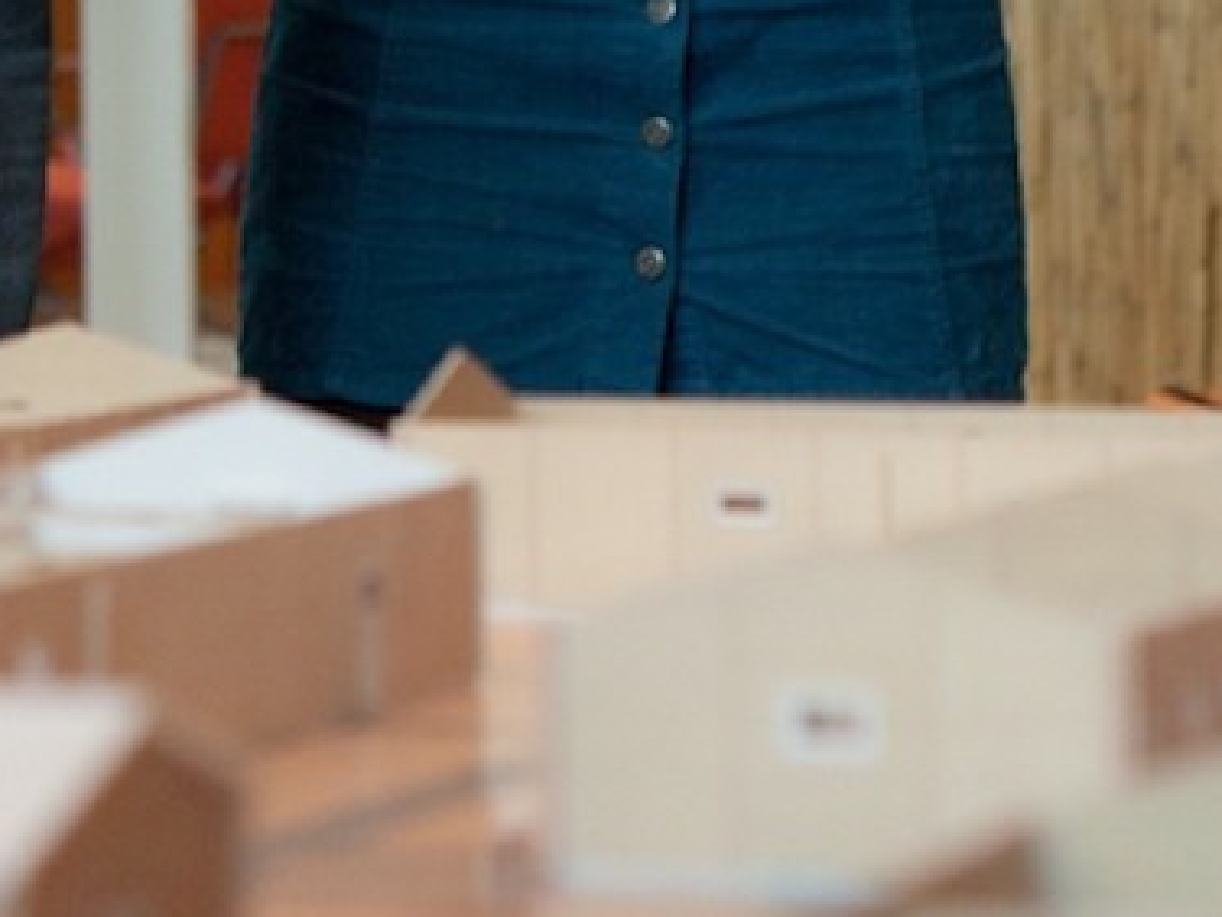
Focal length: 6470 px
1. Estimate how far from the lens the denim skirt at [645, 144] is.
About 324.5cm from the camera.
